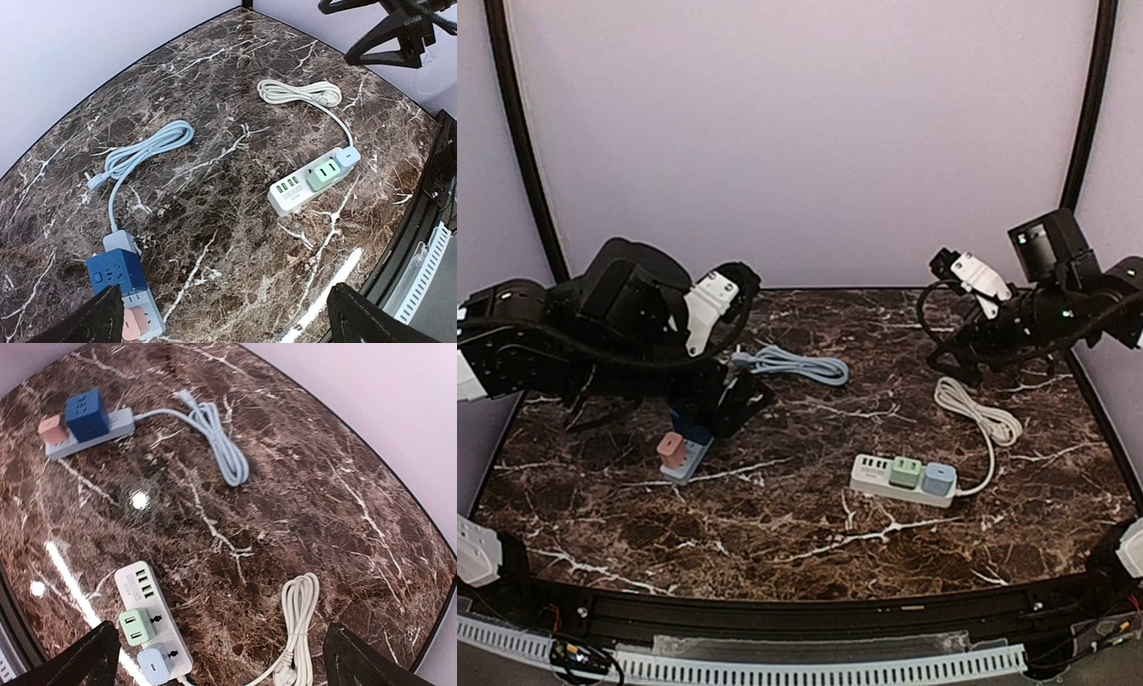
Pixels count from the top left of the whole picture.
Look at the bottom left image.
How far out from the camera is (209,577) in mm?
335

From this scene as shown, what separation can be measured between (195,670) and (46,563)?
0.907 feet

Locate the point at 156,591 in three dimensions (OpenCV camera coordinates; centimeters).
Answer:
(-8.3, 9.7, 29.3)

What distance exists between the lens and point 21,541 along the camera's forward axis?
319mm

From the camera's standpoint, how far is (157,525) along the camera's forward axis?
354 millimetres

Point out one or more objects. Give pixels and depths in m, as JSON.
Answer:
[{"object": "grey strip", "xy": [118, 423], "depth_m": 0.380}, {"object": "pink cube", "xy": [53, 430], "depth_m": 0.326}, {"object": "navy cube", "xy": [87, 414], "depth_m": 0.313}]

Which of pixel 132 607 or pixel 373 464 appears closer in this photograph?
pixel 132 607

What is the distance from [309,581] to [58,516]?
39.7 centimetres

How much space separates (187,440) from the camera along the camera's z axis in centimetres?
41.0

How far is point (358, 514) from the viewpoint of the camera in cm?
39.3

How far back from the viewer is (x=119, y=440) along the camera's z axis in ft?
1.31

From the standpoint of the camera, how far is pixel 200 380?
18.55 inches

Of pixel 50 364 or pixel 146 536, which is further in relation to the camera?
pixel 50 364

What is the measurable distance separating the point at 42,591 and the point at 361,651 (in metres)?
0.41

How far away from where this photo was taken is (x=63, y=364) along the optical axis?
477 mm

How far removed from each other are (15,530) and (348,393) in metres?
0.70

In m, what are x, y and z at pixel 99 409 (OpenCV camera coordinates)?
(-0.192, -0.166, 0.327)

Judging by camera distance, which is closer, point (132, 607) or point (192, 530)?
point (132, 607)
